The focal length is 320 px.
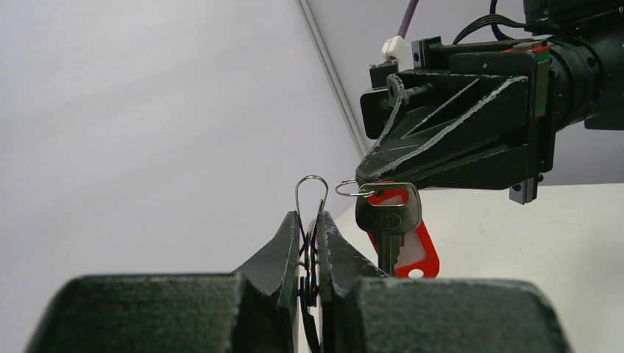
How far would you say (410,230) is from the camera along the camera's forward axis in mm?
126

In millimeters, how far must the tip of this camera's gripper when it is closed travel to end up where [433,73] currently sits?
114

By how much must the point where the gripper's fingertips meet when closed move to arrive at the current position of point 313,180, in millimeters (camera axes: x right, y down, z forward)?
(-6, -18, 757)

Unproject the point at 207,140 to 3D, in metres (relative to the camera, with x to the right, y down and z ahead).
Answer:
(-0.238, -0.087, 0.703)

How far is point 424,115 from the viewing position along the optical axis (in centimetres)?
17.7

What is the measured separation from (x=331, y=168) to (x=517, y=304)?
92.4 cm

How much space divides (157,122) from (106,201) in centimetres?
17.7

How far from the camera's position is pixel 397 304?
0.03 metres

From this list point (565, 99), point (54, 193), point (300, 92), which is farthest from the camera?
point (300, 92)

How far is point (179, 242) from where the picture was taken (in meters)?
0.66

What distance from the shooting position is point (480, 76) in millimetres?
154

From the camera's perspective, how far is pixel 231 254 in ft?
2.43

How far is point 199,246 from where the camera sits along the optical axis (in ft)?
2.26

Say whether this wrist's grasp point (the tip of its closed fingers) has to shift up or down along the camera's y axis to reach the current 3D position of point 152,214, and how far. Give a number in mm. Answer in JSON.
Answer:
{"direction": "down", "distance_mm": 49}

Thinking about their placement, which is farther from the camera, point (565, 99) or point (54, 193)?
point (54, 193)

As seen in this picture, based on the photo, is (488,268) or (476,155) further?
(488,268)

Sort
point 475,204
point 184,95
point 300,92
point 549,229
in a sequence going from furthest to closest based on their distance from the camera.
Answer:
point 300,92 > point 475,204 > point 184,95 > point 549,229

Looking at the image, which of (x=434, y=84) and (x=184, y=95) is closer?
(x=434, y=84)

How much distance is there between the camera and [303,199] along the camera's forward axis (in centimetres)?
88.4

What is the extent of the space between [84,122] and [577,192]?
3.103ft

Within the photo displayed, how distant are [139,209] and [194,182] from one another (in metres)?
0.12

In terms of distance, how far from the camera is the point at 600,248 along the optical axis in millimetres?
494

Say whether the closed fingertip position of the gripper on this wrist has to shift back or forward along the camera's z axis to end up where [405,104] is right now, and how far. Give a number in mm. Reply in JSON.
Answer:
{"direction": "forward", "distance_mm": 34}

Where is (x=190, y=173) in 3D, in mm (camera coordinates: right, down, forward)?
(-267, -13, 676)

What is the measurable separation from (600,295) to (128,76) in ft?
2.75

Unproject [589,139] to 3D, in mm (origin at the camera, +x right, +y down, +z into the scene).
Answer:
(561, -84, 645)
